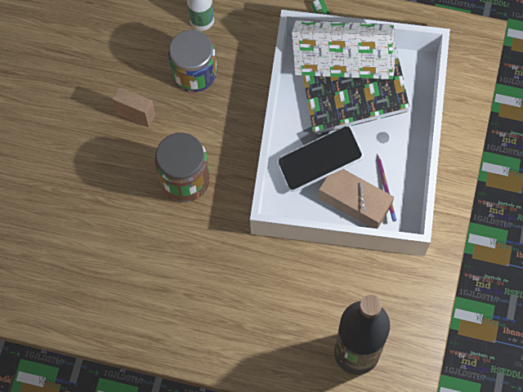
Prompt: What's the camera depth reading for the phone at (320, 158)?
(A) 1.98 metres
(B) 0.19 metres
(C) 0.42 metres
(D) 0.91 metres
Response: (A) 1.98 metres

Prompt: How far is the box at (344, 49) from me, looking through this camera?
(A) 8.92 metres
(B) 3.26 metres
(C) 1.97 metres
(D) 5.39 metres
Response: (C) 1.97 metres

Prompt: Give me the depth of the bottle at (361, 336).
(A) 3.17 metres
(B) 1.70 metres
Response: (B) 1.70 metres

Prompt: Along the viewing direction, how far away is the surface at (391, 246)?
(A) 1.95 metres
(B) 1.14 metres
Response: (A) 1.95 metres

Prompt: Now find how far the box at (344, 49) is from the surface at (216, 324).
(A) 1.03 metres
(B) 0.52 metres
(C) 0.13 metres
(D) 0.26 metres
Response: (B) 0.52 metres

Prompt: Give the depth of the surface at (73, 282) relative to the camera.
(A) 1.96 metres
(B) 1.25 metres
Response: (A) 1.96 metres

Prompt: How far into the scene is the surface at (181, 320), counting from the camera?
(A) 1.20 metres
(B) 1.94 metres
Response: (B) 1.94 metres

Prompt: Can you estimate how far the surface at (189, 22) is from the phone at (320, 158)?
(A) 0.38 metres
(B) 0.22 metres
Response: (A) 0.38 metres

